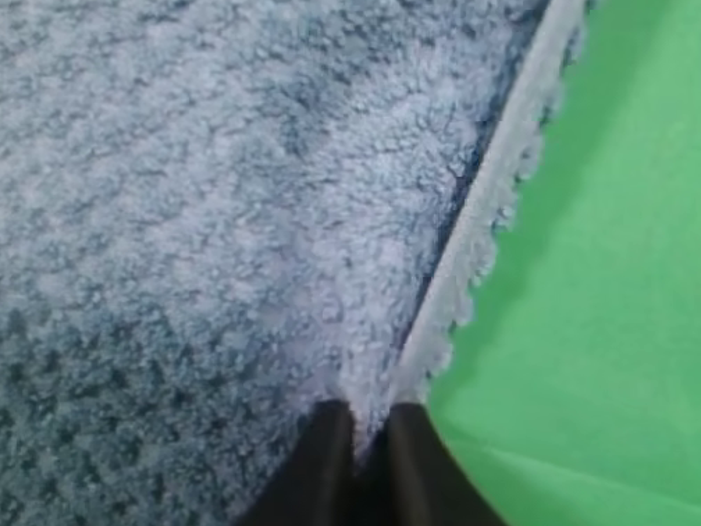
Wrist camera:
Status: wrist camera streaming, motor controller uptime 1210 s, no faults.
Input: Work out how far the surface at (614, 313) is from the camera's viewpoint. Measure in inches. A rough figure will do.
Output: I'd say 6 inches.
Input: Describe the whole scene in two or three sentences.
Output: A fluffy grey-blue cloth, like a towel, fills the left side of the view, with a paler hemmed edge running diagonally. It lies next to a plain bright green surface on the right. Two dark gripper tips reach in from the bottom of the photo.
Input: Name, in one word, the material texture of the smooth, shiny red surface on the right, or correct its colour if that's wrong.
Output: Green
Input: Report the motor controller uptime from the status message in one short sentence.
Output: The motor controller uptime is 1210 s.
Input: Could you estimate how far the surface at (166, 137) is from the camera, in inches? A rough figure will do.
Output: Roughly 6 inches.
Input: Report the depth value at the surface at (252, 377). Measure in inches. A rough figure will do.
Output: Somewhere near 6 inches.
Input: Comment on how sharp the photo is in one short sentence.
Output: The photo is fairly soft, and the dark shapes at the bottom edge are blurry.
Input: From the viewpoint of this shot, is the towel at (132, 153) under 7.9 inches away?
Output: yes
